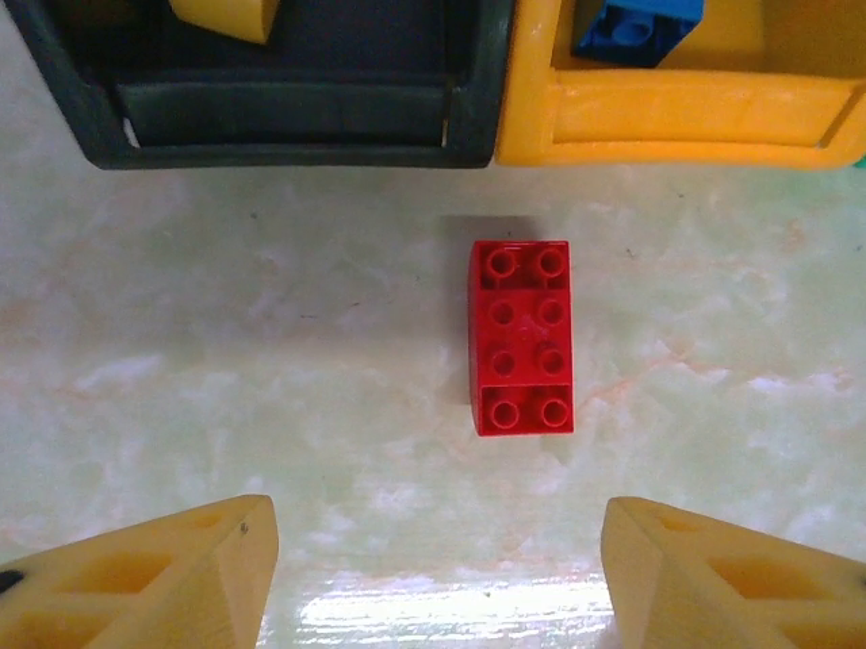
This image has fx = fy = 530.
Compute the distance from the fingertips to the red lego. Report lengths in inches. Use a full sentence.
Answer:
The gap between the jaw tips and the red lego is about 3.4 in.
